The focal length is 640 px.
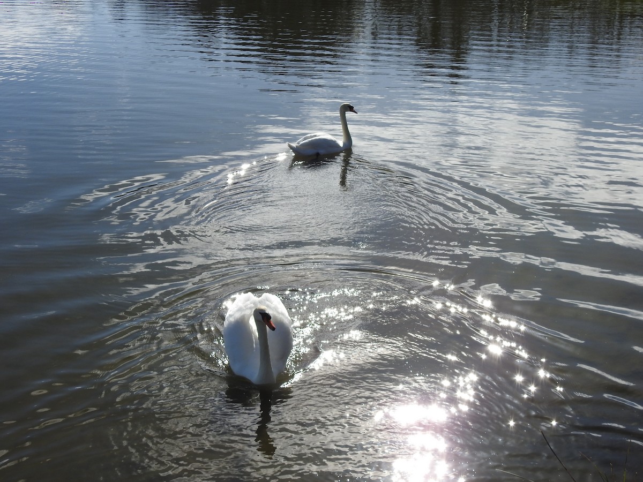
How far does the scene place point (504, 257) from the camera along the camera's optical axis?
9711mm

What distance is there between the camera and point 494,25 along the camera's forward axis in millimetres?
41219

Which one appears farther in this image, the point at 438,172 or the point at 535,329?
the point at 438,172

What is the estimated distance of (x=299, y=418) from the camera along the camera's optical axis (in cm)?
637

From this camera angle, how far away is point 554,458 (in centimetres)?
578

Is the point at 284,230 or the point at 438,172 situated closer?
the point at 284,230

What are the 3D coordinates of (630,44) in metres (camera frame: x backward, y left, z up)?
(-32.59, -15.78, 10.03)

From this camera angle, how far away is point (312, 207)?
11.9 m

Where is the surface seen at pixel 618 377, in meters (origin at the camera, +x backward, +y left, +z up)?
(-6.97, -3.24, -1.50)

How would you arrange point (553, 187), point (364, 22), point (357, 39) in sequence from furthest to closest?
point (364, 22), point (357, 39), point (553, 187)

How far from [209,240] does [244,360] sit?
12.3ft

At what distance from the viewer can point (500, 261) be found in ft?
31.5

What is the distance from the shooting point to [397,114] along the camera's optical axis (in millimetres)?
19000

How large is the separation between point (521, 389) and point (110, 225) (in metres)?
7.16

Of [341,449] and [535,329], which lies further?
[535,329]

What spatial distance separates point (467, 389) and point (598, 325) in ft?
7.47

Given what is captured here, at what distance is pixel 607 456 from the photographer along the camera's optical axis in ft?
19.0

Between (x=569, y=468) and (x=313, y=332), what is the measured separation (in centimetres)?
319

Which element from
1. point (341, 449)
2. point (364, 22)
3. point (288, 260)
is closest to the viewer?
point (341, 449)

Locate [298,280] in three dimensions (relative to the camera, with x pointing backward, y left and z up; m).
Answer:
(-8.81, 0.32, -0.54)

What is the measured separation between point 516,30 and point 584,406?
3651 centimetres

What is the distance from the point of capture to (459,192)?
12.4 metres

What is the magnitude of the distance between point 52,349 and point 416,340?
4241mm
